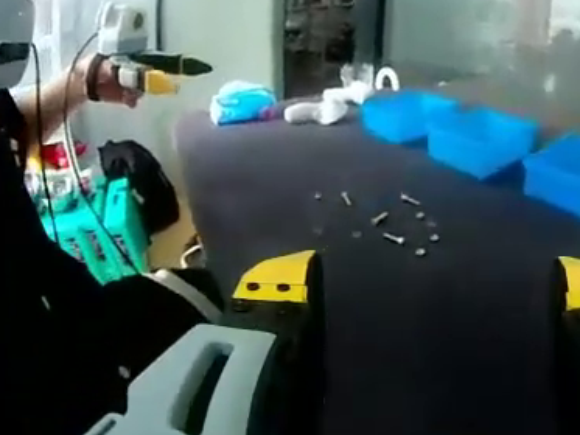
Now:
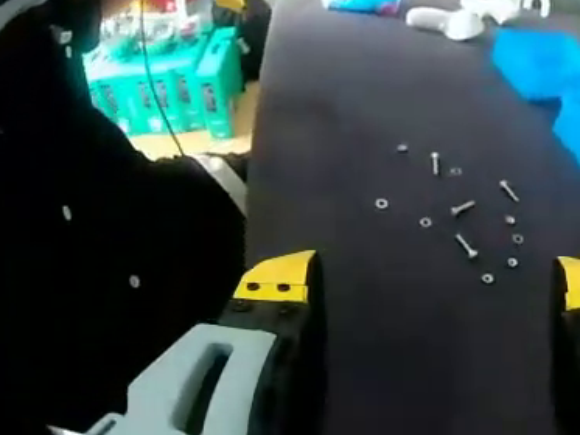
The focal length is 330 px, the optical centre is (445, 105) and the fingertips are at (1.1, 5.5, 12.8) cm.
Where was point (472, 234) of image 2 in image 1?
[395, 230]
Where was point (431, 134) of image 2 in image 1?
[336, 184]
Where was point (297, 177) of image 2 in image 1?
[244, 233]
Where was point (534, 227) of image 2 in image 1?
[440, 214]
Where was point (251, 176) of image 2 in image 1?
[203, 245]
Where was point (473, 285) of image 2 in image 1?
[411, 259]
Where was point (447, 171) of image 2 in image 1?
[357, 201]
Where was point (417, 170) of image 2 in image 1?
[334, 206]
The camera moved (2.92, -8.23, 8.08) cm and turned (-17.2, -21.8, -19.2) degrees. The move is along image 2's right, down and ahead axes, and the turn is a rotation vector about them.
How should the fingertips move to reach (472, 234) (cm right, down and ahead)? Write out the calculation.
Same point in image 1: (395, 230)
Lens distortion: small
Corrected for the turn = (395, 230) rotated by (17.2, 21.8, 19.2) degrees = (500, 125)
Parallax in y = 125 - 234 = -109 px
Pixels from centre = 125 - 105 = 20 px
Depth = (focal length × move down - pixels from centre × move ahead) / parallax = (330 × (-8.23) - 20 × 8.08) / (-109) = (-2715.9 - 161.6) / (-109) = -2877.5 / (-109) = 26.4 cm
Right of the camera ≈ 2.3 cm
Down from the camera ≈ 11.0 cm
From the fingertips = (right, down, depth) - fingertips = (2.3, 11.0, 26.4) - (1.1, 5.5, 12.8) = (1.2, 5.5, 13.6) cm
If I closed now, would that point be between the fingertips? no
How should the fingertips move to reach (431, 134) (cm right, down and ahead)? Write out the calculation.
Same point in image 1: (336, 184)
Lens distortion: small
Corrected for the turn = (336, 184) rotated by (17.2, 21.8, 19.2) degrees = (462, 66)
Parallax in y = 66 - 134 = -68 px
Pixels from centre = 66 - 105 = -39 px
Depth = (focal length × move down - pixels from centre × move ahead) / parallax = (330 × (-8.23) - (-39) × 8.08) / (-68) = (-2715.9 - (-315.12)) / (-68) = -2400.78 / (-68) = 35.3 cm
Right of the camera = (x - centre x) × depth / focal length = (431 - 445) × 35.3 / 330 = -1.5 cm
Down from the camera = (y - centre y) × depth / focal length = (134 - 105) × 35.3 / 330 = 3.1 cm
From the fingertips = (right, down, depth) - fingertips = (-1.5, 3.1, 35.3) - (1.1, 5.5, 12.8) = (-2.6, -2.4, 22.5) cm
If I closed now, would that point be between the fingertips? no
